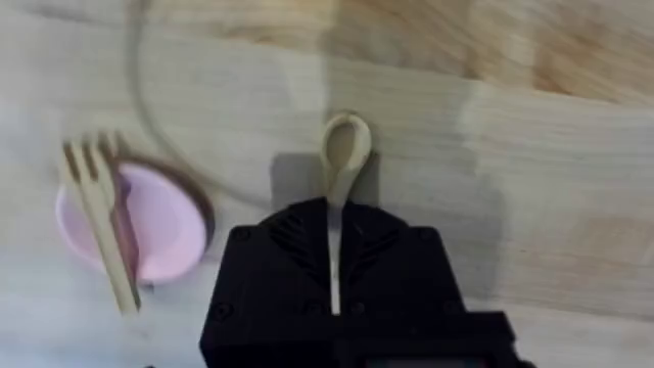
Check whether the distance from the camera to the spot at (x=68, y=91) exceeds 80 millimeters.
yes
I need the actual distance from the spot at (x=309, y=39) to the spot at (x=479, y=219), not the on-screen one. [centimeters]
~13.6 centimeters
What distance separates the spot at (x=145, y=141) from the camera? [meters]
~0.190 meters
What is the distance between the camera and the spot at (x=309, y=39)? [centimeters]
~16.8 centimeters
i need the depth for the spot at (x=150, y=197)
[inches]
~7.8 inches
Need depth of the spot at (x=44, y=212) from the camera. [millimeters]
~210 millimeters
